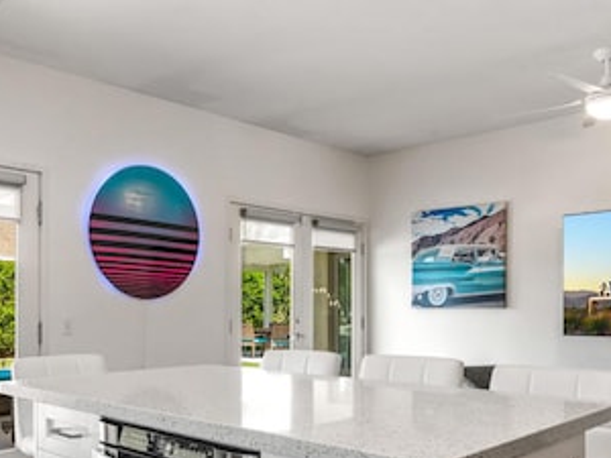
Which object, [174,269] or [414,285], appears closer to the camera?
[174,269]

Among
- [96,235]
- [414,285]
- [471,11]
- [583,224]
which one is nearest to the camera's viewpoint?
[471,11]

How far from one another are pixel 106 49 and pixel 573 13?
8.58 feet

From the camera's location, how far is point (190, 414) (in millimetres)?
1557

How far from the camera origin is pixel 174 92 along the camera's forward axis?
480cm

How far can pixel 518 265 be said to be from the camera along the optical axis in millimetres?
5722

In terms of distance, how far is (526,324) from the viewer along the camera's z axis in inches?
220

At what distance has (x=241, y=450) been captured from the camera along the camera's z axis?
142 centimetres

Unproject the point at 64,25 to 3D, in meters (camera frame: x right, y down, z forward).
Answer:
(-1.34, -1.11, 3.63)

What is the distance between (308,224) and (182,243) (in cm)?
155

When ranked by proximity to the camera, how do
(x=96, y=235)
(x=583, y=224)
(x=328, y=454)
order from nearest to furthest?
1. (x=328, y=454)
2. (x=96, y=235)
3. (x=583, y=224)

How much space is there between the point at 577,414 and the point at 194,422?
0.92 m

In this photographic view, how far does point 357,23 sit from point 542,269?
9.46 ft

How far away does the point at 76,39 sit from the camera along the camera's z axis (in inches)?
150

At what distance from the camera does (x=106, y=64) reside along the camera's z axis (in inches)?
166

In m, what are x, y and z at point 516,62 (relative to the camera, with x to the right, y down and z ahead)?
(1.31, -1.03, 4.36)

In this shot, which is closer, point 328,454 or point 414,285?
point 328,454

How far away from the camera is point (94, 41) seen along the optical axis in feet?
12.7

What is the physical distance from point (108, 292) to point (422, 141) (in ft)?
10.9

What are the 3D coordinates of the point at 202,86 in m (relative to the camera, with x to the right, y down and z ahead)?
(-0.74, -0.99, 4.68)

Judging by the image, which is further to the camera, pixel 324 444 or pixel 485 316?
pixel 485 316

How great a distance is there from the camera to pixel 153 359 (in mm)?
4621

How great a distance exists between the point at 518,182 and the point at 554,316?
1187 mm
